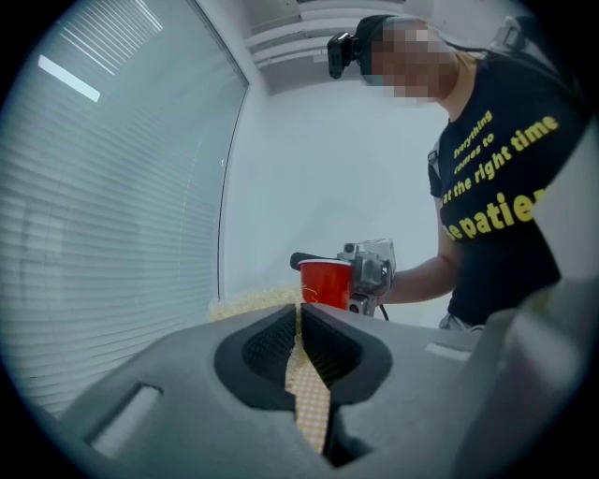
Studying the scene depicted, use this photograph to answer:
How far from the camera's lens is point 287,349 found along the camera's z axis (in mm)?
91

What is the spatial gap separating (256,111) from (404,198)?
3.960 ft

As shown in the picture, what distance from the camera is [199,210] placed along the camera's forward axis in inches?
18.27

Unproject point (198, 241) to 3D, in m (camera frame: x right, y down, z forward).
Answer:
(-0.369, 0.011, 0.456)

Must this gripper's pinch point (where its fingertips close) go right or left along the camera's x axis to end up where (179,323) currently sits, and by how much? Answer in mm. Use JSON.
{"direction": "left", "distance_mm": 394}

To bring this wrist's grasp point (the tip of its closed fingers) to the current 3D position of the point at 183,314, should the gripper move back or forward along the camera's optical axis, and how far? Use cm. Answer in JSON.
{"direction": "forward", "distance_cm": 24.7}

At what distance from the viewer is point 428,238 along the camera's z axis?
1.985 feet

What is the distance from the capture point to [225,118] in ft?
1.801

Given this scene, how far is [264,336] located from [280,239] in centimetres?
72.1

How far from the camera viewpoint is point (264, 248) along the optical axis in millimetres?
795

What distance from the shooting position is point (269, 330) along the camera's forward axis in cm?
7.3

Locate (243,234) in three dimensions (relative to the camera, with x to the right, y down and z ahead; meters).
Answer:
(-0.287, -0.024, 0.705)

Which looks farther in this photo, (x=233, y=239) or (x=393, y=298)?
(x=233, y=239)

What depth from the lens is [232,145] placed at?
2.032 ft

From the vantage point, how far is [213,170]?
0.522m

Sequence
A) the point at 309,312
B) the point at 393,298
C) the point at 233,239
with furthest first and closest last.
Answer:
the point at 233,239 → the point at 393,298 → the point at 309,312

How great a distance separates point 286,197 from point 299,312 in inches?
30.39

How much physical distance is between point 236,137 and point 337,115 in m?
0.756

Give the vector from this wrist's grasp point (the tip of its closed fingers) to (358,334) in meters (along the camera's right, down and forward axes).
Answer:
(0.023, -0.004, -0.049)

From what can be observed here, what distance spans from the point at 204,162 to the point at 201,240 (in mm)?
323

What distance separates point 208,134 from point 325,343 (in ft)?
2.532

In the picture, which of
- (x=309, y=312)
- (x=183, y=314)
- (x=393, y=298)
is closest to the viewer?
(x=309, y=312)

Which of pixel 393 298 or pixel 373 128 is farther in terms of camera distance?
pixel 373 128

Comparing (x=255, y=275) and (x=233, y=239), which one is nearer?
(x=233, y=239)

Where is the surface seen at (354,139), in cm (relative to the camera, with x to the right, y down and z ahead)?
(36.5, -65.3, 77.5)

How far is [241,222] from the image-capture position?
68.5cm

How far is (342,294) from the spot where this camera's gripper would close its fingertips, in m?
0.053
